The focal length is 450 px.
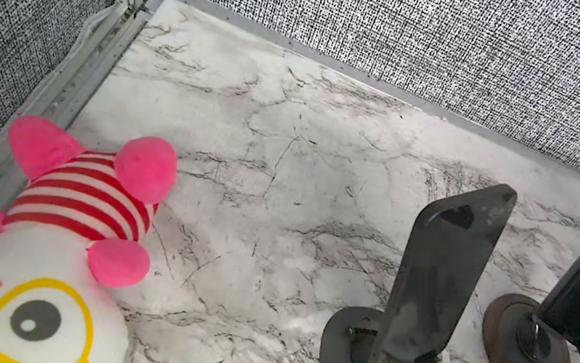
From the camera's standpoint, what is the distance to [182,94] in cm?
45.8

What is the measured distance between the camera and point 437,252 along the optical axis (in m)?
0.237

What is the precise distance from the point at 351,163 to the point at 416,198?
0.078 metres

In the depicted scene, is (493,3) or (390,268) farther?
(493,3)

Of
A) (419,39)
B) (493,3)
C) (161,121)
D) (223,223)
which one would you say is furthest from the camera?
(419,39)

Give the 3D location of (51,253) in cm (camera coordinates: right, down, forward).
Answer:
(-13.3, 3.9, 27.5)

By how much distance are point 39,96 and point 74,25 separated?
0.087m

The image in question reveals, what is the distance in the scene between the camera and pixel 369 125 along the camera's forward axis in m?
0.500

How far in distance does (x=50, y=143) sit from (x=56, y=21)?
20.9 cm

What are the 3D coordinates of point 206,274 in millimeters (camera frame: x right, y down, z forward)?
(-64, 70, 370)

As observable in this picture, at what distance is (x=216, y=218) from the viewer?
1.306ft

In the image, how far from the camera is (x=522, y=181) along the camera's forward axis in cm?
51.6

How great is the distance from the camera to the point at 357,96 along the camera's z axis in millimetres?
519

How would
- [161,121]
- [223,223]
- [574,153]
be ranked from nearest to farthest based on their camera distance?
[223,223] → [161,121] → [574,153]

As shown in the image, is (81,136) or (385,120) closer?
(81,136)

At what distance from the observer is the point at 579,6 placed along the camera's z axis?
1.479 feet

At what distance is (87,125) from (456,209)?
32.6 cm

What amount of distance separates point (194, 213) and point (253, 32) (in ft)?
0.814

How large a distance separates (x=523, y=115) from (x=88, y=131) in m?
0.500

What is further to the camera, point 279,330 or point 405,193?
point 405,193

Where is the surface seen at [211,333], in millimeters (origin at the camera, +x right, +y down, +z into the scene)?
(-57, 108, 348)

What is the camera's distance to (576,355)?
0.411 meters

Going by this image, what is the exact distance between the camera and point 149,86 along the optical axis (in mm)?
453
